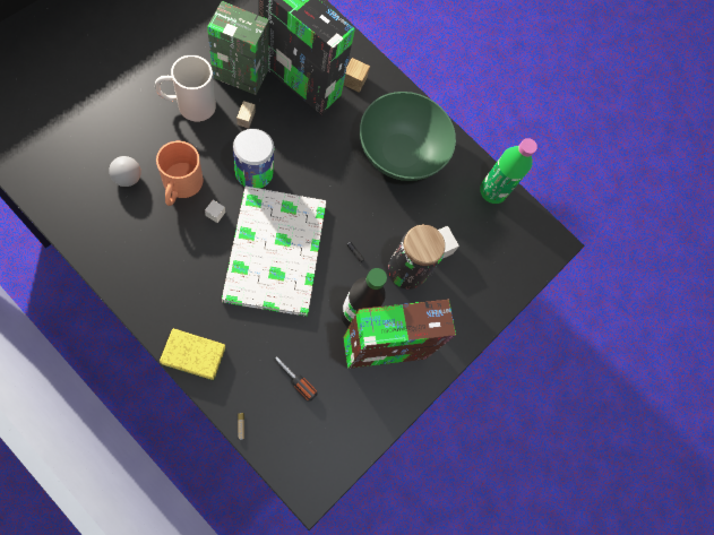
How far does the spot at (234, 308) lie from the point of view of this shot? Use a full sentence.
Measured from the camera, the spot at (234, 308) is 1.21 m away.
How far does the jar located at (416, 256) lie from the point of view of this shot? Use a full sentence.
Measured from the camera, the jar located at (416, 256) is 1.13 m away.
How far does the bottle located at (364, 294) lie from the point of view of this shot? Use a full sentence.
Measured from the camera, the bottle located at (364, 294) is 1.07 m away.
How far does the box located at (304, 41) lie from the point of view of this shot? Use a full sentence.
Measured from the camera, the box located at (304, 41) is 1.20 m away.
How far does the spot at (703, 255) lie from the point of view of this shot? Use a full sentence.
Measured from the camera, the spot at (703, 255) is 2.46 m away.
How far does the spot at (232, 32) lie from the point of view of this shot? Use a full sentence.
Measured from the camera, the spot at (232, 32) is 1.21 m away.
Calculate the distance from the spot at (363, 31) to the spot at (255, 218). Use a full sentence.
The real-world distance between the spot at (363, 31) and the spot at (255, 218) is approximately 1.58 m.
Pick the nearer of the spot at (426, 420) and the spot at (255, 218). Use a full sentence.
Out of the spot at (426, 420) and the spot at (255, 218), closest to the camera is the spot at (255, 218).
